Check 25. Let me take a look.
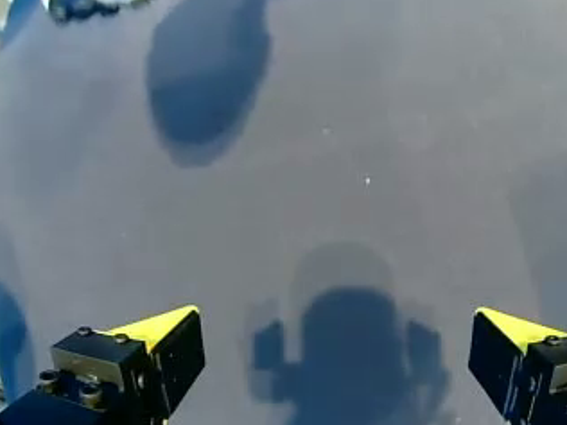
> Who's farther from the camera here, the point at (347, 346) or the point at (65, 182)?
point at (65, 182)
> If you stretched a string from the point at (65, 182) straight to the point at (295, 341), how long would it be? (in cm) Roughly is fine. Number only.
24
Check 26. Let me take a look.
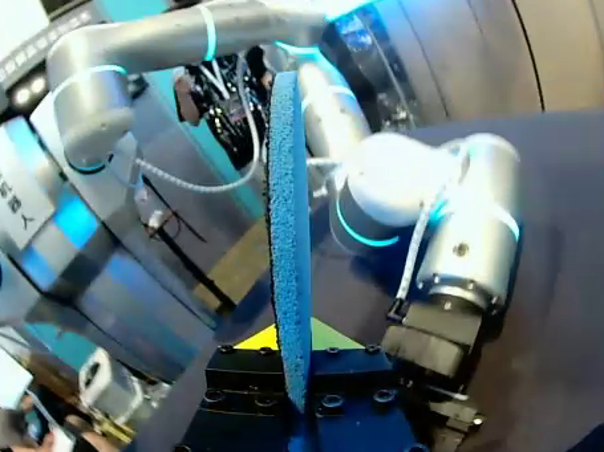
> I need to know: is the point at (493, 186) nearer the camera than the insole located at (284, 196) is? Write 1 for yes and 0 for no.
0
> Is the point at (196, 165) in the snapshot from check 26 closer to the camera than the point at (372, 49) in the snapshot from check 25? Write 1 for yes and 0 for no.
0
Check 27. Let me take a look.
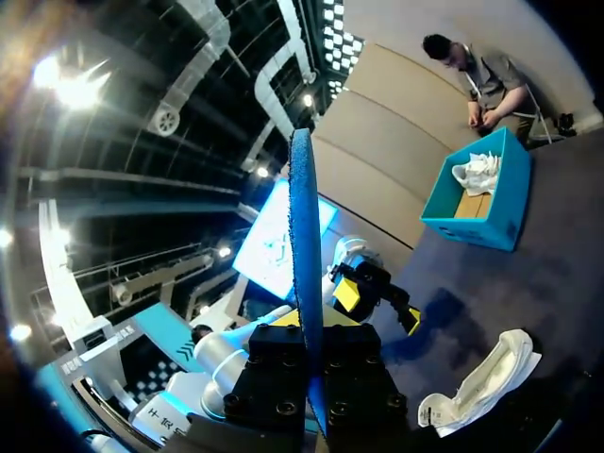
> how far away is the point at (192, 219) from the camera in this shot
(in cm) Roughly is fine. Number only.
472
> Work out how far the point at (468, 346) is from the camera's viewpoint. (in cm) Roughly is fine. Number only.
30
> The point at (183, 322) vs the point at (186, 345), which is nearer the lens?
point at (186, 345)
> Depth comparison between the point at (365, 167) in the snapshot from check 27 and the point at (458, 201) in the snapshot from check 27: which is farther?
point at (365, 167) in the snapshot from check 27
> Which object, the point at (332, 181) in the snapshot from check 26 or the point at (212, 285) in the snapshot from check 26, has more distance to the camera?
point at (212, 285) in the snapshot from check 26
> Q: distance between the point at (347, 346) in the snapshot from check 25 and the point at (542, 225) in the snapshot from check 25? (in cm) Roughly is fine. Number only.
17
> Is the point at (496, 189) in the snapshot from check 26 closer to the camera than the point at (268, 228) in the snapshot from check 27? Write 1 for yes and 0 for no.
1
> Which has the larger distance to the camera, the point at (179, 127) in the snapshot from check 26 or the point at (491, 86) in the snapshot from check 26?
point at (179, 127) in the snapshot from check 26
